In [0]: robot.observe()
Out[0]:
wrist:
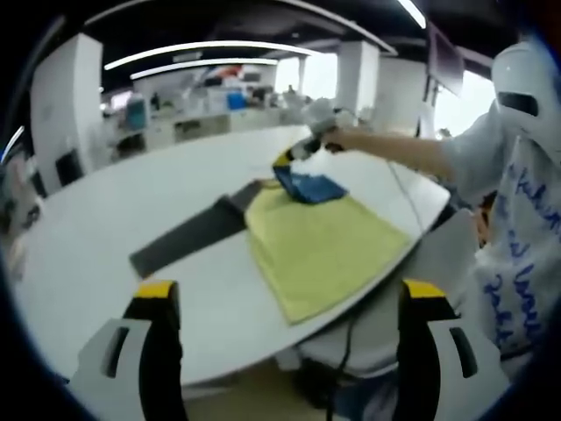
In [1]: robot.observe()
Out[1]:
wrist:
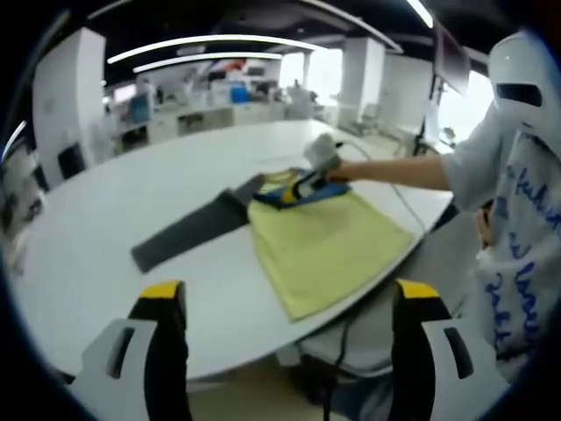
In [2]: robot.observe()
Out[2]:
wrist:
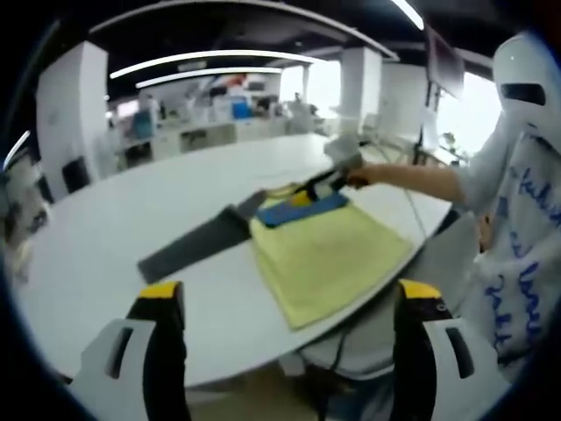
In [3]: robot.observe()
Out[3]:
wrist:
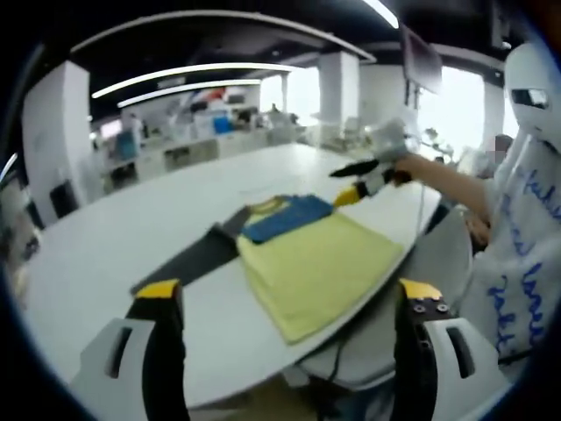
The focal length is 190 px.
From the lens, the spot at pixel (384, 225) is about 512 mm away.
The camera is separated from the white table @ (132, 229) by 498 mm.
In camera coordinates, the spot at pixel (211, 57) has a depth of 3450 mm.
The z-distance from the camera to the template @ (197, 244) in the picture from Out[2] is 408 mm.
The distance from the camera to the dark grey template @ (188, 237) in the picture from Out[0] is 390 mm.
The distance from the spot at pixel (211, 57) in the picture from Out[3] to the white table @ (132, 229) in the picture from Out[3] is 5117 mm.
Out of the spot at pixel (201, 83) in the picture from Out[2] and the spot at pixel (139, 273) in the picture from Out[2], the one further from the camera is the spot at pixel (201, 83) in the picture from Out[2].
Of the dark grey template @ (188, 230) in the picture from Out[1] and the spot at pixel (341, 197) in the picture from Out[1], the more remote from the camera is the spot at pixel (341, 197) in the picture from Out[1].
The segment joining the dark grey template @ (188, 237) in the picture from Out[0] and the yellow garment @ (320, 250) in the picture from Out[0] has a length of 300 mm.
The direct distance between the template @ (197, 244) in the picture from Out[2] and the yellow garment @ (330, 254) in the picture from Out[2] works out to 312 mm.
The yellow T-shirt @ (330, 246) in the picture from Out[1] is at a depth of 385 mm.
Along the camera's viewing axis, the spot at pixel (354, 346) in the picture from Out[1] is 214 mm out.
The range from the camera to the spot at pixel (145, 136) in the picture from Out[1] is 2889 mm.
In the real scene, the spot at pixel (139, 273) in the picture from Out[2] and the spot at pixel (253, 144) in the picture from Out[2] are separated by 1019 mm, point to point.
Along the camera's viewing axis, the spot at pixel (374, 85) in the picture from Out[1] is 3574 mm out.
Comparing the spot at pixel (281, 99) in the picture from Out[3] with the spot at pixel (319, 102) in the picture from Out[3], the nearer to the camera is the spot at pixel (319, 102) in the picture from Out[3].
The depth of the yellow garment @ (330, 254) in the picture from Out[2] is 398 mm.
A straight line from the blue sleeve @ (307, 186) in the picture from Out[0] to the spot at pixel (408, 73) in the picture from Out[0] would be 5185 mm long.
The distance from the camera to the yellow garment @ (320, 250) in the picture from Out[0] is 383 mm.
